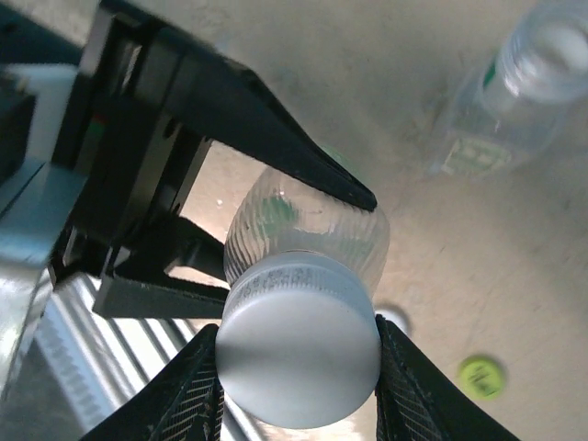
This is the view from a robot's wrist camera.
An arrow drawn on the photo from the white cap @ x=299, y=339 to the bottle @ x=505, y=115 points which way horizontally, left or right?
Right
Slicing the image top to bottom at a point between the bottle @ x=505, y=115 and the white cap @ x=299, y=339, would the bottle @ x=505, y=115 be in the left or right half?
Right
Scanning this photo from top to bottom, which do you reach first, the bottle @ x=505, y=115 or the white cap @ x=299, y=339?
The bottle
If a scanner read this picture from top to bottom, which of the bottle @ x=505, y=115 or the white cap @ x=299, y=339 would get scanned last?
The white cap
